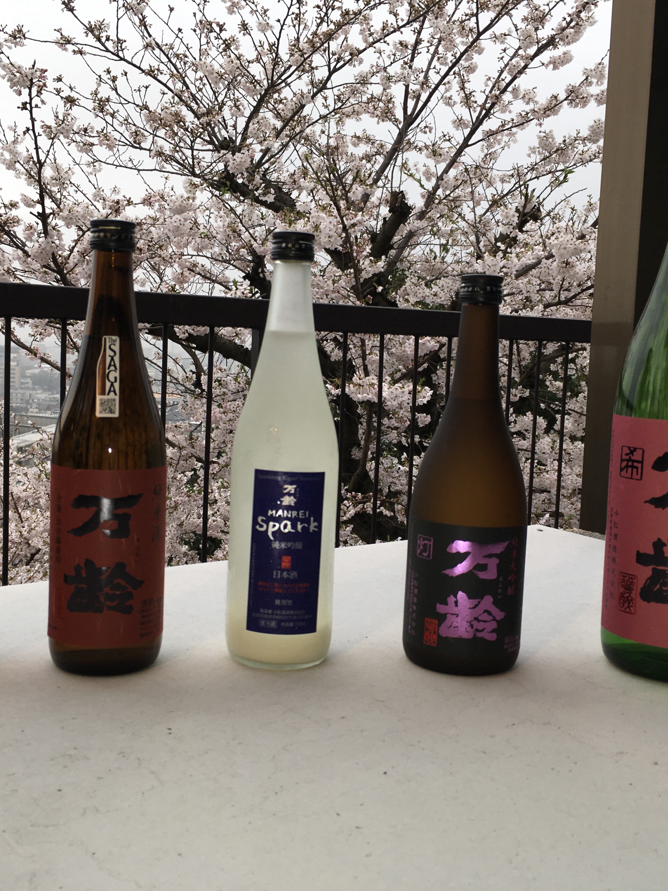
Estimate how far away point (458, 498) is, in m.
0.670
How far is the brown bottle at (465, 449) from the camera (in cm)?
71.2
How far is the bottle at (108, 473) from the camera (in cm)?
67.5
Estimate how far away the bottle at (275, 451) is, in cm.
70.4
